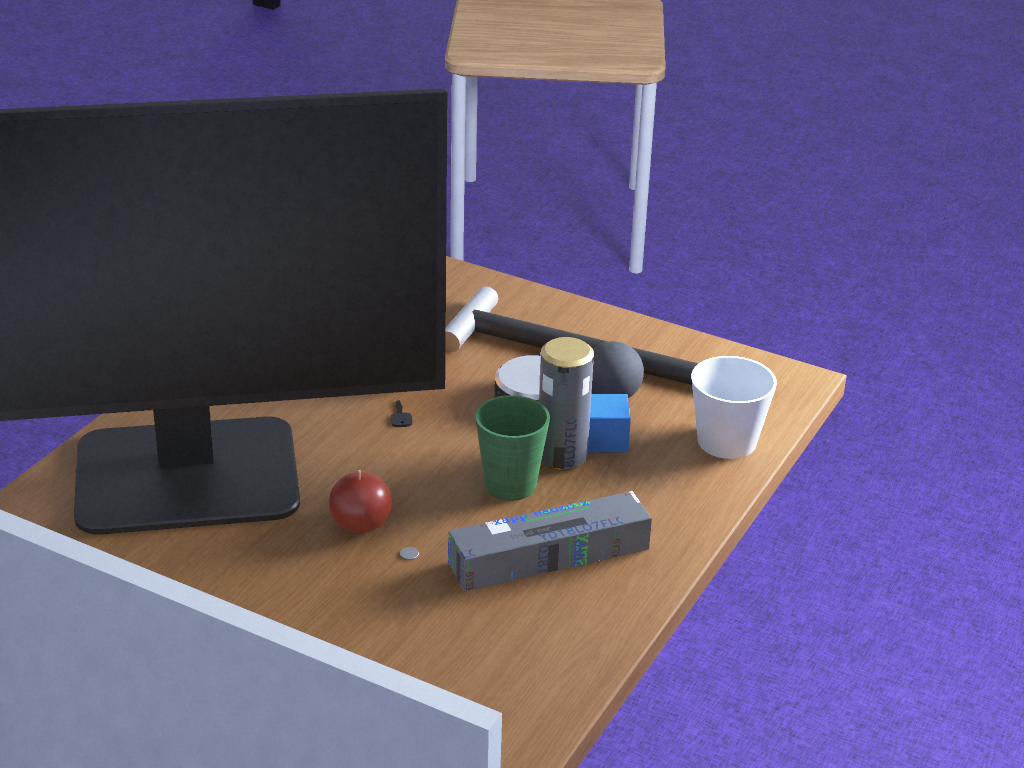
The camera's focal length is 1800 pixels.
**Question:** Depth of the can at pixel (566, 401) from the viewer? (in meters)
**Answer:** 1.80

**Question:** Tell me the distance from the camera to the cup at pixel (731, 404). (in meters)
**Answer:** 1.83

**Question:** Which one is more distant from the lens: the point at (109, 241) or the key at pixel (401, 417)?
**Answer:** key at pixel (401, 417)

